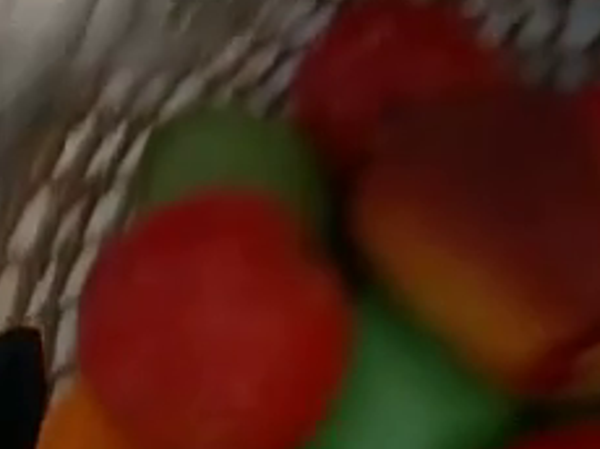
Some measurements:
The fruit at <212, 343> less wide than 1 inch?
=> no
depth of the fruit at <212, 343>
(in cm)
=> 20 centimeters
